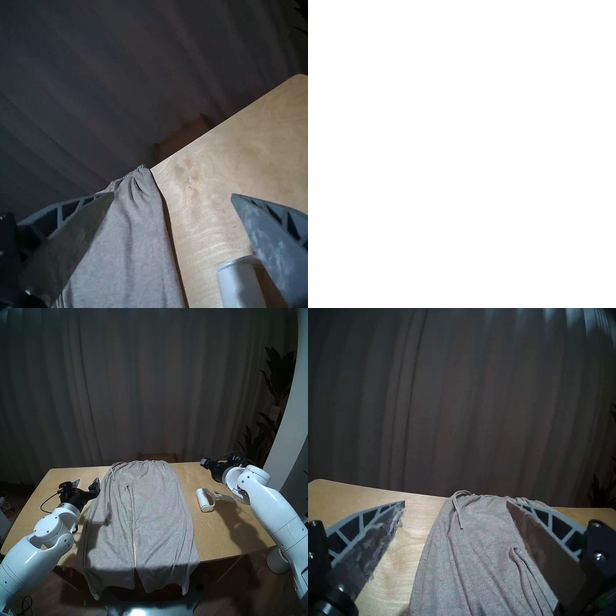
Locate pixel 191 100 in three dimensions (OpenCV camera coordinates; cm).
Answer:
(21.4, -30.8, 100.4)

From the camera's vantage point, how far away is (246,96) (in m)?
0.987

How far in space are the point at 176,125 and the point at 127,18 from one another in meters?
0.624

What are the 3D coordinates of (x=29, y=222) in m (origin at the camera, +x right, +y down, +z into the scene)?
(-0.049, 0.027, 0.067)

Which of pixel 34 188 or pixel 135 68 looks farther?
pixel 34 188

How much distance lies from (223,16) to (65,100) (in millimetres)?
924

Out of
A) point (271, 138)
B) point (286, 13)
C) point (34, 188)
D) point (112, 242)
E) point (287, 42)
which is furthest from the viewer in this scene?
point (34, 188)

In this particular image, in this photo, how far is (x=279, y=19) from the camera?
0.705 meters

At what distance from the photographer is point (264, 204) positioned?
0.081m

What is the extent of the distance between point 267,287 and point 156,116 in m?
0.979

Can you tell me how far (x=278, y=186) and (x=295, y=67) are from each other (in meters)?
1.060

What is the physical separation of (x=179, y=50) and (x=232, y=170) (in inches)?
30.08

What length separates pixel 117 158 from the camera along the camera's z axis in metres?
1.240

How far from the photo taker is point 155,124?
109.9 cm

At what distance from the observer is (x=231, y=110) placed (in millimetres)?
1046

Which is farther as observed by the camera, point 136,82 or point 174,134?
point 174,134

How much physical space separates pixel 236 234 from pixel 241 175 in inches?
3.75

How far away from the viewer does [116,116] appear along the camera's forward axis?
3.444ft

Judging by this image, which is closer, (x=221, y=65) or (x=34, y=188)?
(x=221, y=65)

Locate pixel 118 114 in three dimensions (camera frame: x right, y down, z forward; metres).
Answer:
(-0.212, -0.226, 1.047)

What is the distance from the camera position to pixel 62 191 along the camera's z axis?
1373mm

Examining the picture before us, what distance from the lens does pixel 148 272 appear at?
0.901ft

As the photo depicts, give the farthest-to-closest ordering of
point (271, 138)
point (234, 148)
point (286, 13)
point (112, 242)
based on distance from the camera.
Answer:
point (286, 13) → point (112, 242) → point (234, 148) → point (271, 138)
